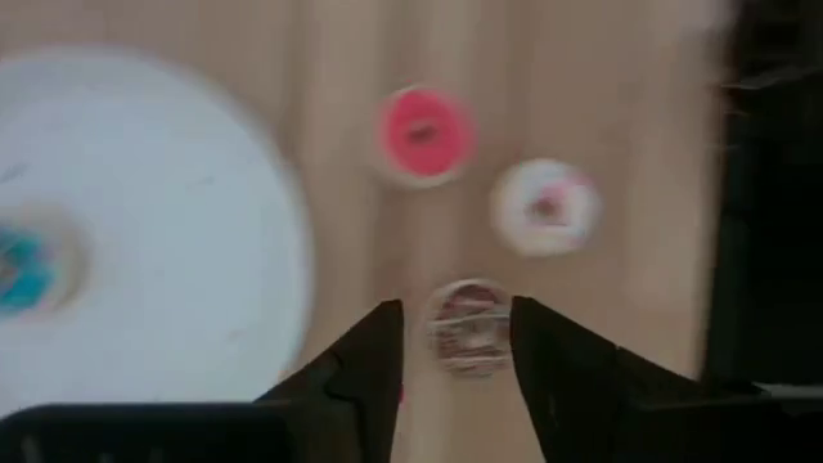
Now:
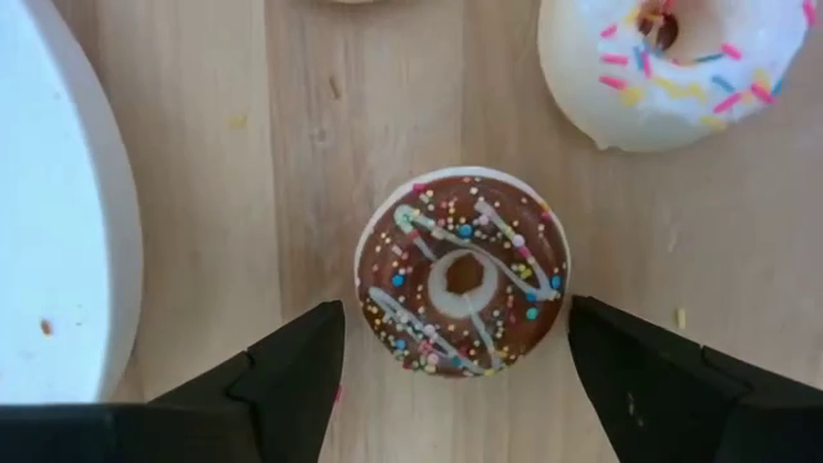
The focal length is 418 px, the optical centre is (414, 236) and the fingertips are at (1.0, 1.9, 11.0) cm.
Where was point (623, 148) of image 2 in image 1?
[530, 255]
